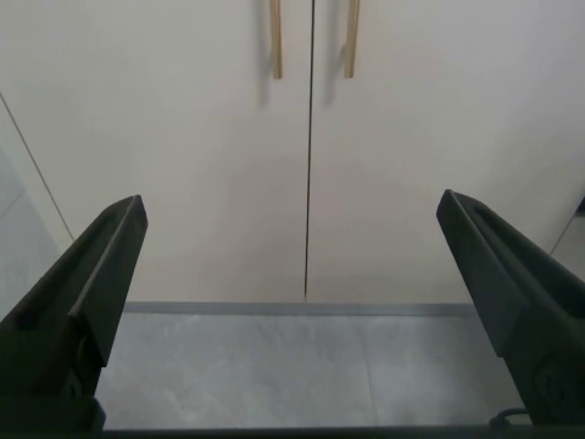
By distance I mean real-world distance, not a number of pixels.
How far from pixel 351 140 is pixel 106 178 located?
34.3 centimetres

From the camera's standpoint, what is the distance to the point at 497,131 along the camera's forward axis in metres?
0.514

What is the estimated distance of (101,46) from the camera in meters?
0.429

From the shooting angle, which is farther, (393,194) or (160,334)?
(160,334)

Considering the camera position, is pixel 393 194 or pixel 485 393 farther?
pixel 485 393

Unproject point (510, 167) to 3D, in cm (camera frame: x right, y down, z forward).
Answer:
(29.0, -6.9, 55.2)

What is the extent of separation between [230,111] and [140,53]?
0.392ft

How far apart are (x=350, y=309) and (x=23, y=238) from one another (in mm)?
620

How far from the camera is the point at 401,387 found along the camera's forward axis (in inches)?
29.82

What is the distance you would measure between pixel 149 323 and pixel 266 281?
30.6 centimetres

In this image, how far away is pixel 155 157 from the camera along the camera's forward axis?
52.7 cm

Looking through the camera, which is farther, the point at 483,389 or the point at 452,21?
the point at 483,389

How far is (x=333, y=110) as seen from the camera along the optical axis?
48.8 centimetres

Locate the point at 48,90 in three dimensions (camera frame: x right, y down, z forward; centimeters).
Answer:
(-29.5, -15.6, 46.1)

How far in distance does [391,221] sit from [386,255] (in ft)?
0.256

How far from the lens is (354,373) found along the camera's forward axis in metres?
0.772

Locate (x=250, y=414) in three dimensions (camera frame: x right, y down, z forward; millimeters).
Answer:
(-76, 351, 709)

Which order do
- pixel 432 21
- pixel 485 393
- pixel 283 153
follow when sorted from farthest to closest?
pixel 485 393 → pixel 283 153 → pixel 432 21

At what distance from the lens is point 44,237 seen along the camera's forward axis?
2.002ft

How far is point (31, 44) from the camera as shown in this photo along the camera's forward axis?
0.425 m

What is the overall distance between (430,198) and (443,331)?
38.2cm

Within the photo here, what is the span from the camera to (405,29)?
427 mm

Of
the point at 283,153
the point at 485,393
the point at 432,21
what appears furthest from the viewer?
the point at 485,393
